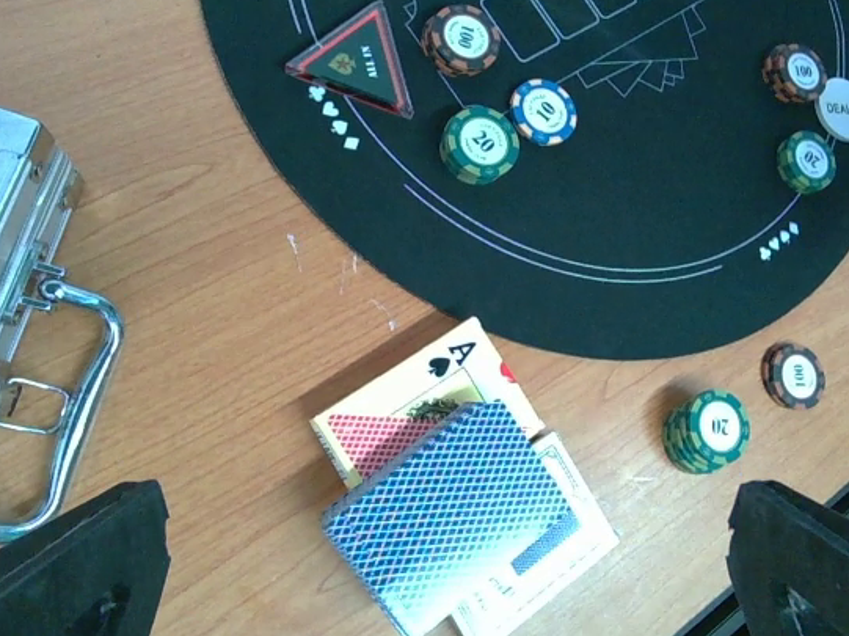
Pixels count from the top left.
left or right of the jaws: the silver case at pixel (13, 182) Left
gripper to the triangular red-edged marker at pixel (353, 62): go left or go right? Left
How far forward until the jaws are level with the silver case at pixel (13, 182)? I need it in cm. 14.3 cm
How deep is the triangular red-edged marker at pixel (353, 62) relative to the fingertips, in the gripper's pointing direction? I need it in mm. 282 mm
